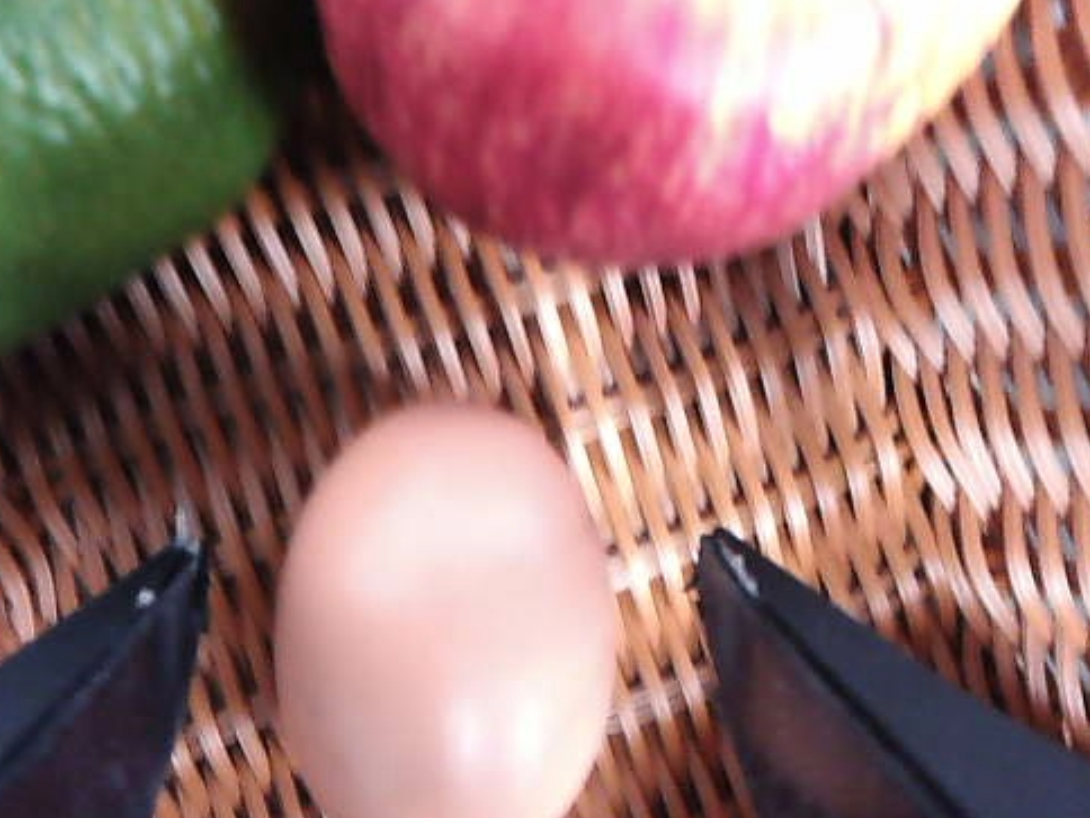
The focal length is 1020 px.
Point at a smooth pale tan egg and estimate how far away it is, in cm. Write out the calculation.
Location: (447, 602)
Edge pixels: (275, 633), (615, 633)
Size in the image = 615 − 275 = 340 px
Physical size ≈ 4.2 cm
Distance = focal length × physical size ÷ size in the image = 1020 × 4.2 ÷ 340 = 12.6 cm
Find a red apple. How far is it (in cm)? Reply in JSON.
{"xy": [638, 16], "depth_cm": 8.0}
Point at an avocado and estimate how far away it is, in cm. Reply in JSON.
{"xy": [16, 14], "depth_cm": 9.6}
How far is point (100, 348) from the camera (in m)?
0.151
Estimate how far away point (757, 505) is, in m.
0.156
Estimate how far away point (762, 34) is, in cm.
8.1
